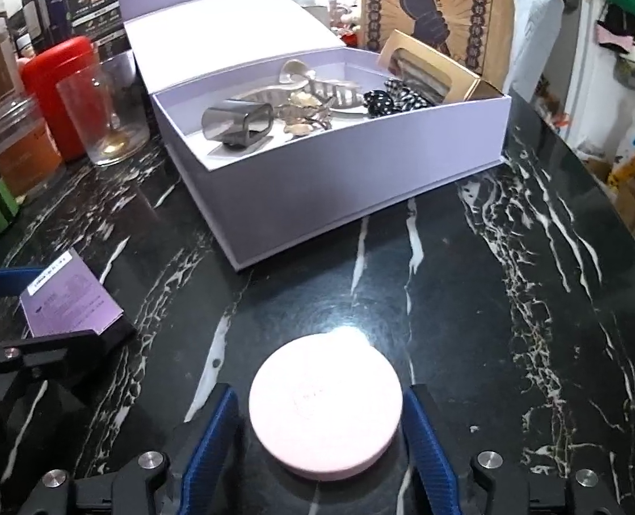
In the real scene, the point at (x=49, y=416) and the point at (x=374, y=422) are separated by 15.4 centimetres, point to point.
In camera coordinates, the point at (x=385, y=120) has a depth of 17.2 centimetres.
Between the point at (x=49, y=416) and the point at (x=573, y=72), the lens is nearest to the point at (x=49, y=416).
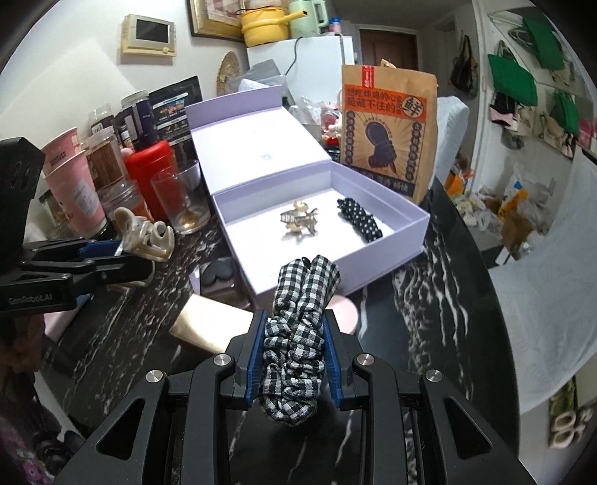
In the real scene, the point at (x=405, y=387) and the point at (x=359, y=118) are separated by 37.6 centimetres, point to point.
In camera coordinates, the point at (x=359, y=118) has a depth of 31.8 centimetres.
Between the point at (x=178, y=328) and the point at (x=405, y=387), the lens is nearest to the point at (x=405, y=387).
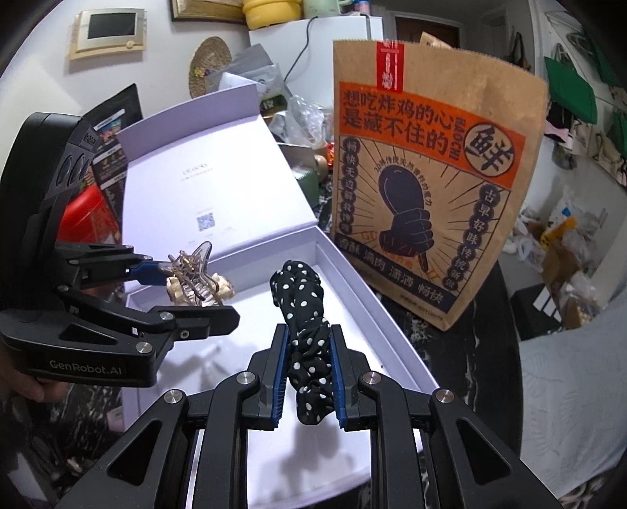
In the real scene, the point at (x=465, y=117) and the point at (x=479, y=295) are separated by 21.1 centimetres, point to point.
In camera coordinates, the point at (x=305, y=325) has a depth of 11.3 centimetres.
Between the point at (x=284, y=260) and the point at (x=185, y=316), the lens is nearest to the point at (x=185, y=316).
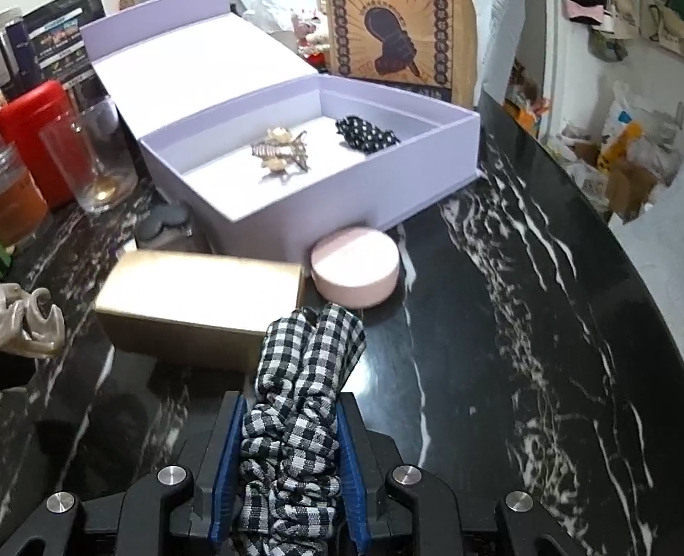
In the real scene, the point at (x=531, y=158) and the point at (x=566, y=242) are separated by 13.7 centimetres, point to point.
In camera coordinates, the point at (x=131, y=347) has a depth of 17.2 centimetres.
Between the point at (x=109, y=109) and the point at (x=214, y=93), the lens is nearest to the point at (x=109, y=109).
